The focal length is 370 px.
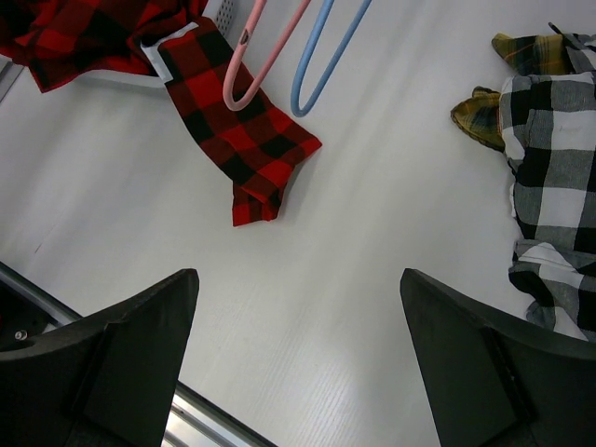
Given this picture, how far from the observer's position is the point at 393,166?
1.501 feet

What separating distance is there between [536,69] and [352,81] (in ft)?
0.717

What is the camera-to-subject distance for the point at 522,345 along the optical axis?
2.78 inches

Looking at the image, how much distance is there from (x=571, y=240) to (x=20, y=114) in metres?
0.789

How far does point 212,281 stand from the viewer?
0.460 metres

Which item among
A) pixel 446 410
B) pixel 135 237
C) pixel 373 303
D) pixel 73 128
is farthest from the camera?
pixel 73 128

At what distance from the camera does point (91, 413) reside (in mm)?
76

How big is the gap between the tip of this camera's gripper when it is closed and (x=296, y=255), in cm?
30.1

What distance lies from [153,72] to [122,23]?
59mm

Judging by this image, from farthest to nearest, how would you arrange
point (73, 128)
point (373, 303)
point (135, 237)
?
point (73, 128)
point (135, 237)
point (373, 303)

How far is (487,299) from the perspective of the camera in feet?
1.321

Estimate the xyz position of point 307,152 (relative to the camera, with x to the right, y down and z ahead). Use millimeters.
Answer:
(8, -96, 467)

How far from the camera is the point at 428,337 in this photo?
119mm

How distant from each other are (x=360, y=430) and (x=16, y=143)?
2.132ft

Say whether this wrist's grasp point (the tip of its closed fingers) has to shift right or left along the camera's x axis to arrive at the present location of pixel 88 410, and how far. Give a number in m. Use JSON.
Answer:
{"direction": "left", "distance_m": 0.042}

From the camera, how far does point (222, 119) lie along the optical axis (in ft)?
1.480

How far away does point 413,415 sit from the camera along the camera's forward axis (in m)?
0.386

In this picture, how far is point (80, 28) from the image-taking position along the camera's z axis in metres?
0.418

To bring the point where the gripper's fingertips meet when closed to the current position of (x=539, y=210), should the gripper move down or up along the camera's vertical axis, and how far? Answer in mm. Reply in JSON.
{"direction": "up", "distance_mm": 37}

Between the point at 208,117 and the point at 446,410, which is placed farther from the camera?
the point at 208,117

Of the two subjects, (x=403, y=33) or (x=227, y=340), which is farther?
(x=403, y=33)

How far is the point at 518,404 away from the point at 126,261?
1.645ft

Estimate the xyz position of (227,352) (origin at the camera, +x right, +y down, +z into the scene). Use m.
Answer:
(-0.089, 0.149, 0.435)

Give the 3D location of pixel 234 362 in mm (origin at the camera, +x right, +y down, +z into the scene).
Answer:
(-80, 160, 431)

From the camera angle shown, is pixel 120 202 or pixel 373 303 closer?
pixel 373 303

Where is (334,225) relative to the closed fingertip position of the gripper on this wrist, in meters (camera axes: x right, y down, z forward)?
(0.042, -0.021, 0.302)

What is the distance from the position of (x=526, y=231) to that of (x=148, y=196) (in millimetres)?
472
